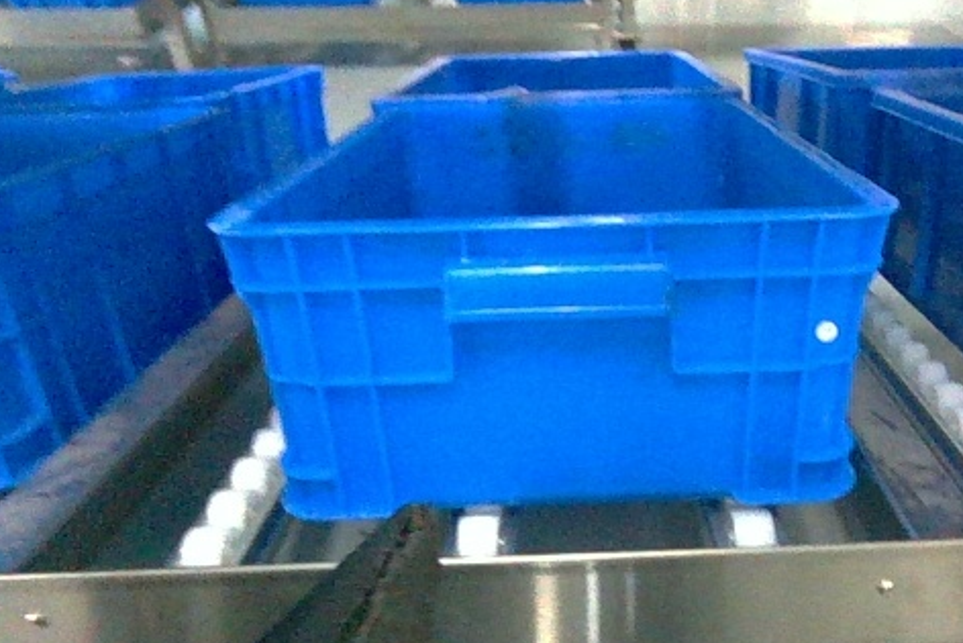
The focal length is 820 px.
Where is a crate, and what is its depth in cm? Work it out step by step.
Location: (535, 297)
Edge pixels: (253, 313), (864, 291)
Size in pixels = √((864 − 253)² + (313 − 291)²) = 611 px
True size ≈ 29.0 cm
Depth = focal length × true size ÷ size in pixels = 820 × 29.0 ÷ 611 = 38.9 cm
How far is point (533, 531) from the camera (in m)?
0.451
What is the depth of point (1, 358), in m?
0.455
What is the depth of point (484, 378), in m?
0.404
